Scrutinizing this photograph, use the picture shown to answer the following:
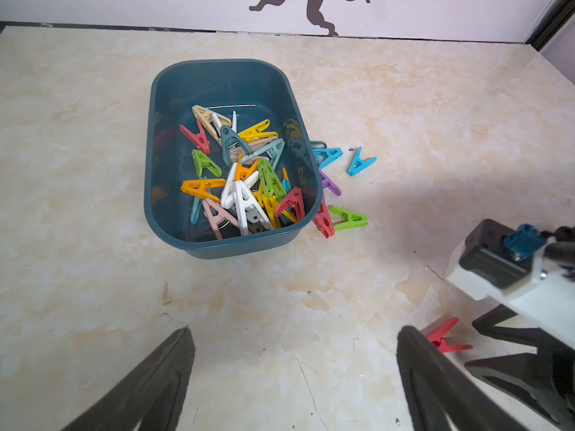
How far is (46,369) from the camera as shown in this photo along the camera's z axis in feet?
0.673

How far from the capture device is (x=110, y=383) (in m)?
0.205

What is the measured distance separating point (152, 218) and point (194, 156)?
12.0 cm

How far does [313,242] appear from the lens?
0.281 m

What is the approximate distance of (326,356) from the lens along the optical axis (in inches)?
9.08

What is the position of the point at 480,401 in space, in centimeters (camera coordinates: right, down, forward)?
(4.9, 4.4, 6.1)

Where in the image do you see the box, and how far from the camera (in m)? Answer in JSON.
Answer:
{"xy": [164, 157], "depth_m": 0.264}

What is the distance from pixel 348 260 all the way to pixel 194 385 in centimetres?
18.5

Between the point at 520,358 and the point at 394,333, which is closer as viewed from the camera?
the point at 520,358

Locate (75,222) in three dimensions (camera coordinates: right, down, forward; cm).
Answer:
(-22.7, 0.7, 26.2)

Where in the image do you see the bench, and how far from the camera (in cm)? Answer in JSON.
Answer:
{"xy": [56, 260], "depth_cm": 24.3}

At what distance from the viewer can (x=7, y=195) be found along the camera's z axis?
267mm

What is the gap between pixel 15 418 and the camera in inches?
7.49

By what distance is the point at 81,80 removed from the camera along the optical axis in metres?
0.360

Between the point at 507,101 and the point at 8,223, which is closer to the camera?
the point at 8,223

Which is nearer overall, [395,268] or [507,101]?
[395,268]

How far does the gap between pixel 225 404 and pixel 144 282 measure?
5.09 inches

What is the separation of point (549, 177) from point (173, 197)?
0.551 m

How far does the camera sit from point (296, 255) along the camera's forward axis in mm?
272
